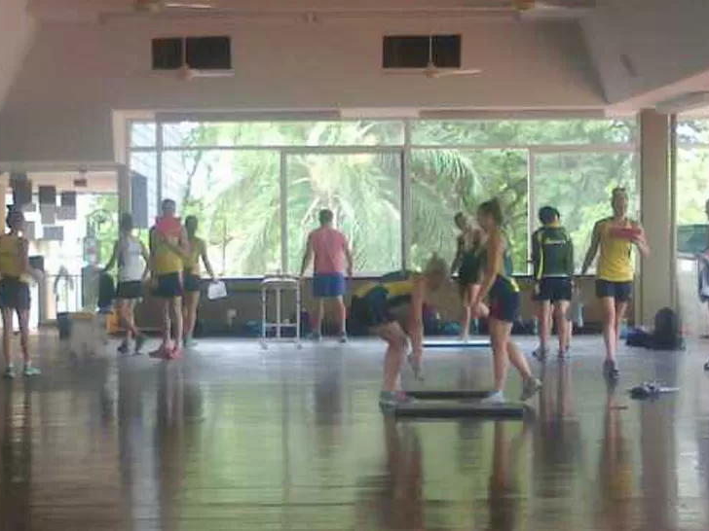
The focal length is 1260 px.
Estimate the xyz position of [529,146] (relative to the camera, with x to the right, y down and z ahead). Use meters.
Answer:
(2.41, -1.64, 17.34)

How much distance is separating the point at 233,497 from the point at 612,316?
5731 millimetres

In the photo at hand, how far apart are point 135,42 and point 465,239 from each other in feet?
17.2

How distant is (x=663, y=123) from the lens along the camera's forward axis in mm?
16329

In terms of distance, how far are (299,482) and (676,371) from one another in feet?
19.9

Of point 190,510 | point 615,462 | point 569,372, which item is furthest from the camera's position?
point 569,372

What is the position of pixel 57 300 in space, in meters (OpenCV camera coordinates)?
(-4.82, 0.56, 20.49)

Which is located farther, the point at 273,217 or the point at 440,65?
the point at 273,217

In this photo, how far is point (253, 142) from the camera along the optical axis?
17.3 m

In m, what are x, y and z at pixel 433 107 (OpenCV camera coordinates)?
(1.04, -2.07, 16.46)

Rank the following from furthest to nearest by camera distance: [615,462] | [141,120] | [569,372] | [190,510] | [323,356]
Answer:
[141,120] → [323,356] → [569,372] → [615,462] → [190,510]

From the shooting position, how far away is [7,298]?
1116 centimetres

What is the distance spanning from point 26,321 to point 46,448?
4078 millimetres

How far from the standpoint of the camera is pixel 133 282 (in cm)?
1399

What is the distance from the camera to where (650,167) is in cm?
1628

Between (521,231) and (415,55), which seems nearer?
(415,55)

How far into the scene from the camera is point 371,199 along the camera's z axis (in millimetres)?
17358

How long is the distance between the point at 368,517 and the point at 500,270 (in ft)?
11.5

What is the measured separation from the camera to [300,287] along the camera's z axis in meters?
16.2

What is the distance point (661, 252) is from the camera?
16.4 m

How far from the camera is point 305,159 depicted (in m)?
17.3

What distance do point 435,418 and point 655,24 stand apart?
607 cm

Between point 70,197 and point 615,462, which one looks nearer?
point 615,462
